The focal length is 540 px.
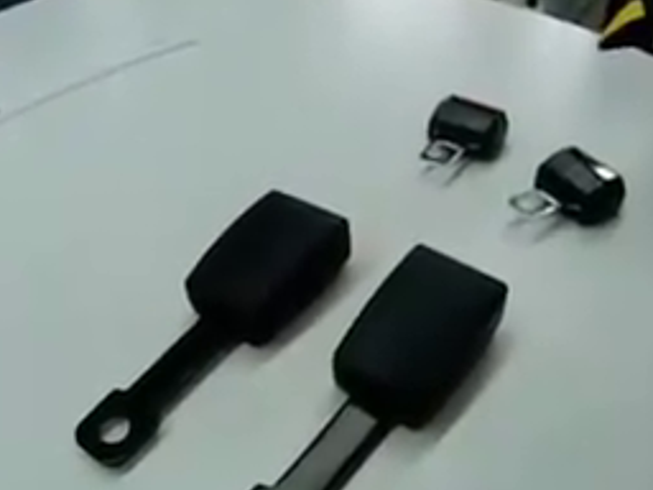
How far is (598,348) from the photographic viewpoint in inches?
9.49

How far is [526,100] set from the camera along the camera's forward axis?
442 mm

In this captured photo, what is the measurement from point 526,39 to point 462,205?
36.8 cm

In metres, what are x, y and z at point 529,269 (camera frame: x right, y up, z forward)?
(0.112, -0.013, 0.283)

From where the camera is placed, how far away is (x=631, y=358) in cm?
23.6

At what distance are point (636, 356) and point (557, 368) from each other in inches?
1.93

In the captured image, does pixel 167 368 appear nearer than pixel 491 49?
Yes

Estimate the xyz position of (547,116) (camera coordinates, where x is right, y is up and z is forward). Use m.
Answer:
(0.187, 0.110, 0.421)

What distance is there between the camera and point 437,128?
1.214 ft

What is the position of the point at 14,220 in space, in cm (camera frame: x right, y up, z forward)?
(-20.4, 1.8, 31.0)

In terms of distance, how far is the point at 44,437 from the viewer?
0.199 metres

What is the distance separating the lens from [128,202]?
0.322m

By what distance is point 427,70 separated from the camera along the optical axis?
0.481m

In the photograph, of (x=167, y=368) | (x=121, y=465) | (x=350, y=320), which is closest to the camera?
(x=121, y=465)

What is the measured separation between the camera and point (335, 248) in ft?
0.862

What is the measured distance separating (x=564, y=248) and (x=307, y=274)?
15.7 cm

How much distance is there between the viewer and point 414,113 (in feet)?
1.351

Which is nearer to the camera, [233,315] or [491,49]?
[233,315]

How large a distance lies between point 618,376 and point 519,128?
0.765ft

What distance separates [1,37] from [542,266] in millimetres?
739

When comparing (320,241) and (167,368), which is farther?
(320,241)

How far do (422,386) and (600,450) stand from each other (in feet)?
0.290

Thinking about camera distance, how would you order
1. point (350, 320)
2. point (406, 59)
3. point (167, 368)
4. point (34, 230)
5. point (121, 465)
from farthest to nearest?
point (406, 59) > point (34, 230) > point (350, 320) > point (167, 368) > point (121, 465)
